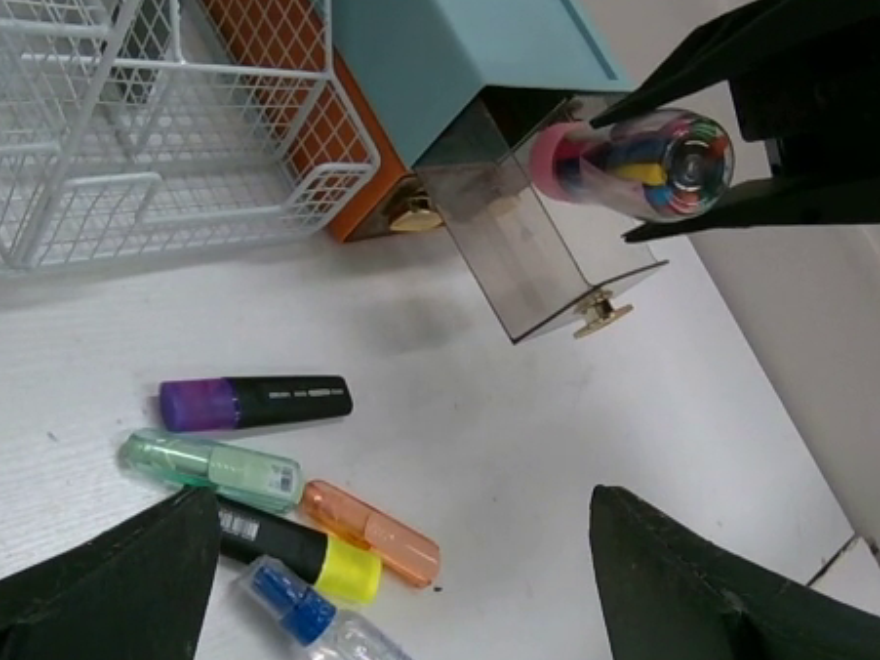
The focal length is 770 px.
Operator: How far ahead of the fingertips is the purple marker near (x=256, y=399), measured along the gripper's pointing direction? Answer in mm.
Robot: 165 mm
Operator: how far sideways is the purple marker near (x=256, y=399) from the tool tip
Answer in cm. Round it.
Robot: 8 cm to the left
